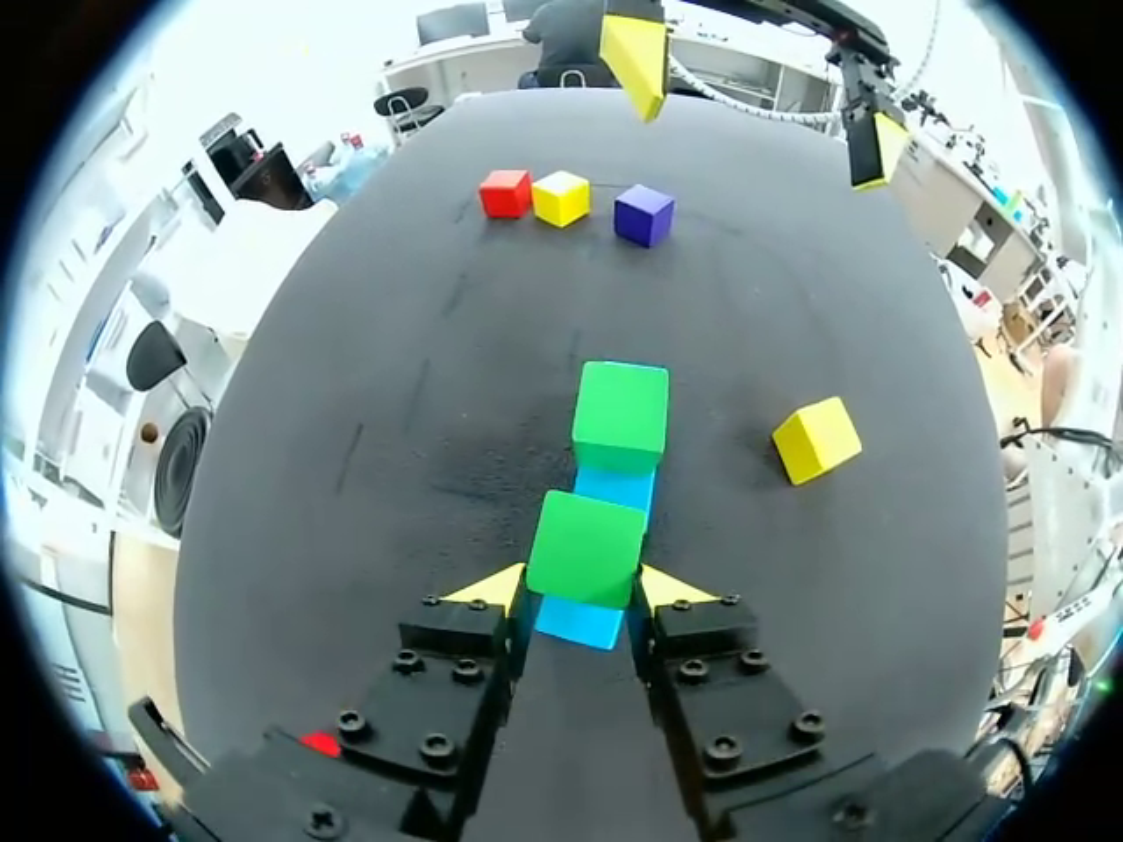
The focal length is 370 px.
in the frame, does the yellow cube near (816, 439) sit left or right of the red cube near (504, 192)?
right
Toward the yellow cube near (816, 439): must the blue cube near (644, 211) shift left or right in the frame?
right
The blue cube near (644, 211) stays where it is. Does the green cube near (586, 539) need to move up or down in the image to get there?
up
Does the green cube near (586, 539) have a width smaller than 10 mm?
nope
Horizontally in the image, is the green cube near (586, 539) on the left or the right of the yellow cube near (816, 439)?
left
